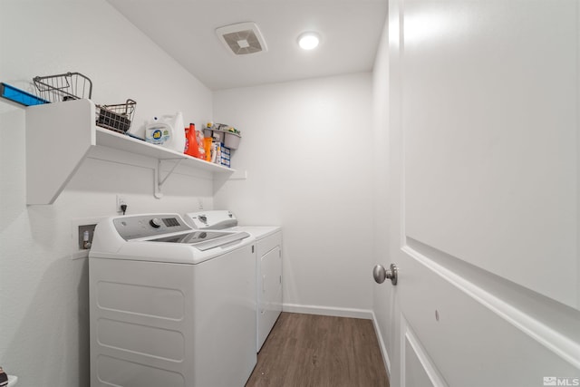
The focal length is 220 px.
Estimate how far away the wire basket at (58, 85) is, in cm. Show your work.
Edges: (34, 87), (92, 83)
Real size ~ 32.1 cm
Size in pixels = sqrt((92 - 34)**2 + (87 - 83)**2) = 58 px
Depth = focal length * real size / size in pixels = 220 * 32.1 / 58 = 121.8 cm
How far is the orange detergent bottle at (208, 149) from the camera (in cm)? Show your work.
Edges: (208, 136), (208, 161)
Real size ~ 25.4 cm
Size in pixels = 161 - 136 = 25 px
Depth = focal length * real size / size in pixels = 220 * 25.4 / 25 = 223.5 cm
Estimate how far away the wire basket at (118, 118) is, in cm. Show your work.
Edges: (96, 112), (134, 112)
Real size ~ 22.4 cm
Size in pixels = 134 - 96 = 38 px
Depth = focal length * real size / size in pixels = 220 * 22.4 / 38 = 129.7 cm
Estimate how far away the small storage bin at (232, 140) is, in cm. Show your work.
Edges: (232, 132), (232, 149)
Real size ~ 20.2 cm
Size in pixels = 149 - 132 = 17 px
Depth = focal length * real size / size in pixels = 220 * 20.2 / 17 = 261.4 cm
